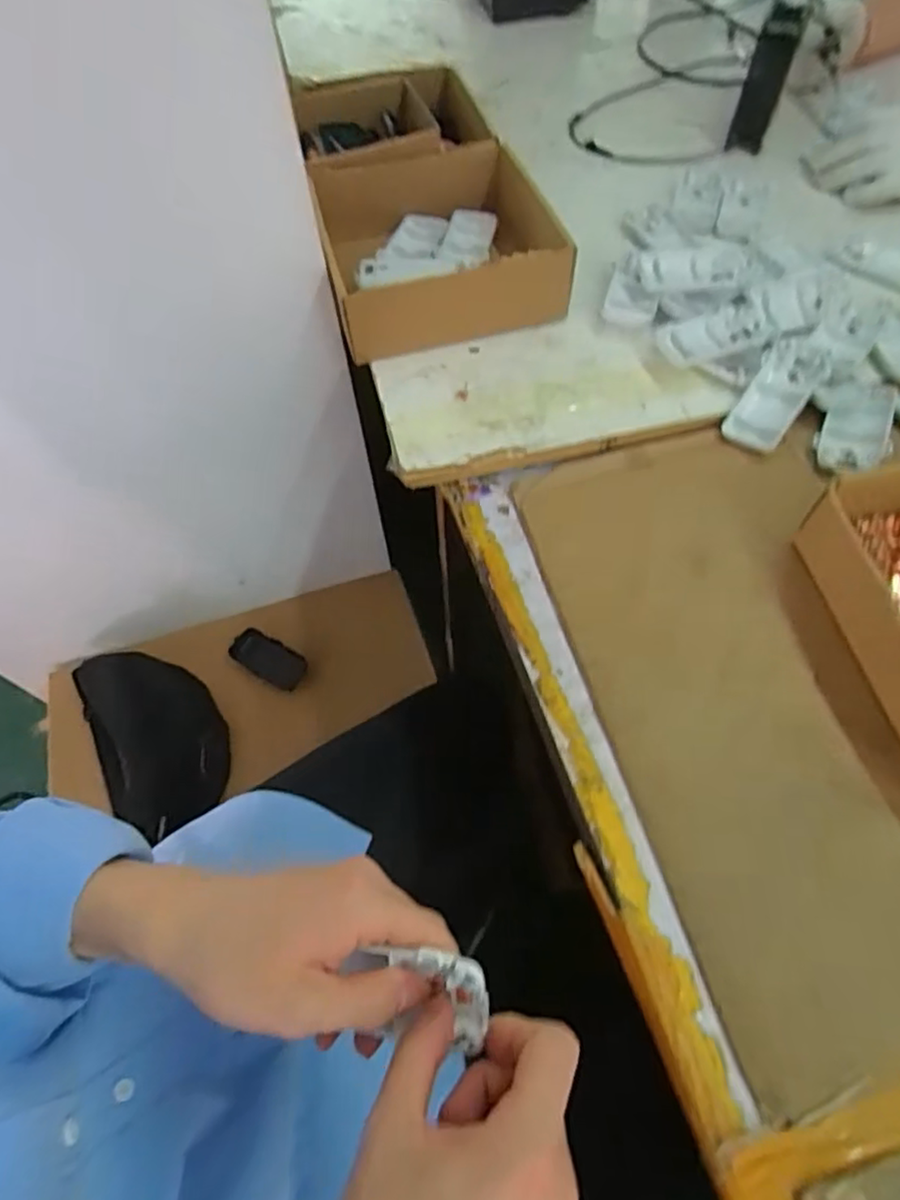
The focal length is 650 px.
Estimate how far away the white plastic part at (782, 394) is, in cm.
52.5
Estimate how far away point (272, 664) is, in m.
0.87
